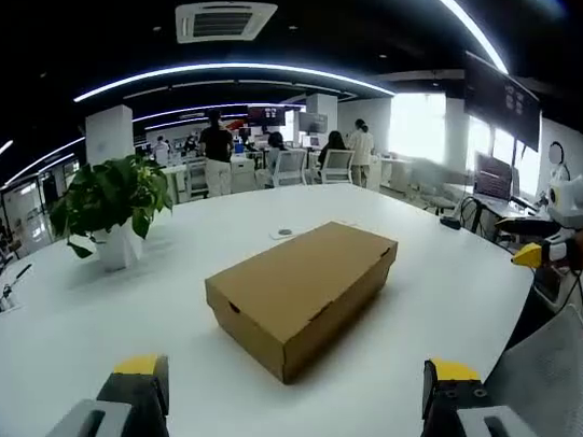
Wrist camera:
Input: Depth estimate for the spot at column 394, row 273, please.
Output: About 17.9 inches
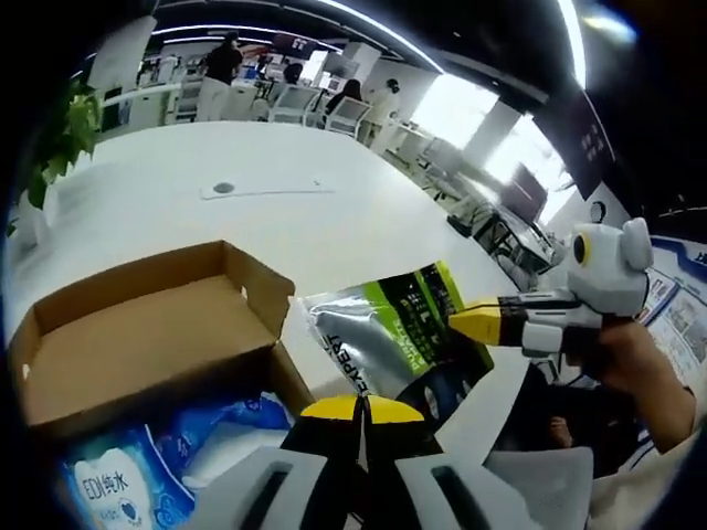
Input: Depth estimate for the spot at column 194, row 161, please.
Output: About 14.3 inches
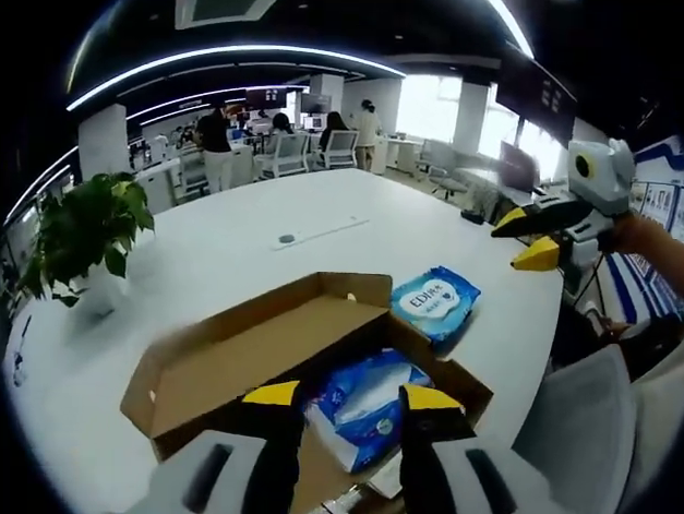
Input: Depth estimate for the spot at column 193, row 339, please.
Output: About 10.1 inches
